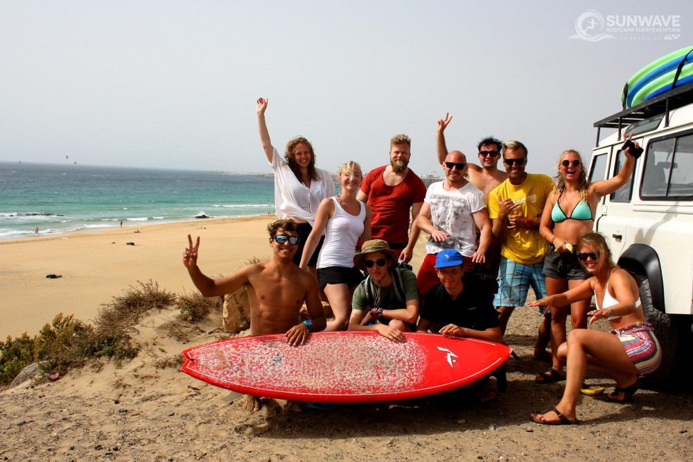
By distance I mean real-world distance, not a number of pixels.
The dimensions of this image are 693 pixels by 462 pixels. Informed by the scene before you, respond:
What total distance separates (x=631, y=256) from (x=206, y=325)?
15.3ft

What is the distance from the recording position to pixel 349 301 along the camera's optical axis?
4355 millimetres

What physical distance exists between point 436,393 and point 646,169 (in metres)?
2.68

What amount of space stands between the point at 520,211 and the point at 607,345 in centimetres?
143

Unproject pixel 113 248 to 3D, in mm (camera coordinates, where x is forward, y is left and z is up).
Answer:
(16125, 7756, -590)

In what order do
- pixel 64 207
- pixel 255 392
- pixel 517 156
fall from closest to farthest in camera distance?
pixel 255 392, pixel 517 156, pixel 64 207

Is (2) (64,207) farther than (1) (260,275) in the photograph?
Yes

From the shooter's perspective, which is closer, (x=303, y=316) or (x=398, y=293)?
(x=398, y=293)

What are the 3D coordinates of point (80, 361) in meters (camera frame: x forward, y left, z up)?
(5.15, 2.83, -1.39)

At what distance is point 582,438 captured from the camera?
3088 mm

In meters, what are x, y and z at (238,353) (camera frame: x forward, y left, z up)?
(3.81, 0.85, -0.96)

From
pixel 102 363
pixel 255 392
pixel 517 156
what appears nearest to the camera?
pixel 255 392

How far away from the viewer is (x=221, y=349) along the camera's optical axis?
153 inches

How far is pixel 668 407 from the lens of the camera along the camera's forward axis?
359cm

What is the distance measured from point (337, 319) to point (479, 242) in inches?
62.9

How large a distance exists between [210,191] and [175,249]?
6026 cm

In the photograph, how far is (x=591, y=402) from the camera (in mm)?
3660

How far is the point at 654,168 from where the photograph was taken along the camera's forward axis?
410cm

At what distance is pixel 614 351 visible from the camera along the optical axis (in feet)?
10.8

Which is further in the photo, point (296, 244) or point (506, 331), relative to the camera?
point (506, 331)

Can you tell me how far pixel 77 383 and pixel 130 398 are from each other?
90 cm

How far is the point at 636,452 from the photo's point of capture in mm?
2924

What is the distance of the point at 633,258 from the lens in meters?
3.82
